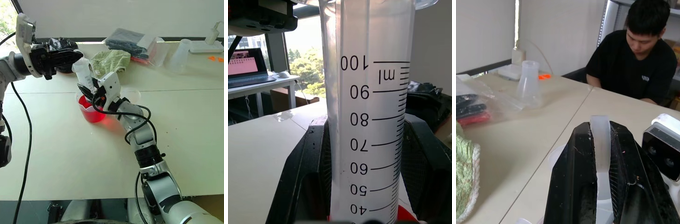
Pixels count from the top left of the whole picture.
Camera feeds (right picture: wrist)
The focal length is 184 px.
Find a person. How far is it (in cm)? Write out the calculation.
Pixel: (641, 61)
Endpoints: (606, 36), (676, 57)
Span in the image = √((676 − 606)² + (57 − 36)²) = 73 px
Physical span ≈ 38.8 cm
Depth = focal length × physical span / span in the image = 184 × 38.8 / 73 = 97.8 cm
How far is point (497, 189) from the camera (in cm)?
30.8
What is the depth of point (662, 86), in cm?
99.4
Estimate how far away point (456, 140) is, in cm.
29.9
